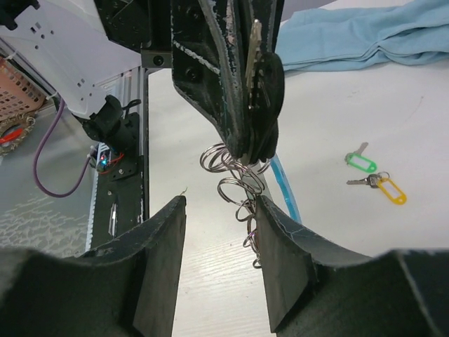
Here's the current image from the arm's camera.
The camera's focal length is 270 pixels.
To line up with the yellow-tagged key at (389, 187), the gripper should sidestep right.
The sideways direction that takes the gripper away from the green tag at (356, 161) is left.
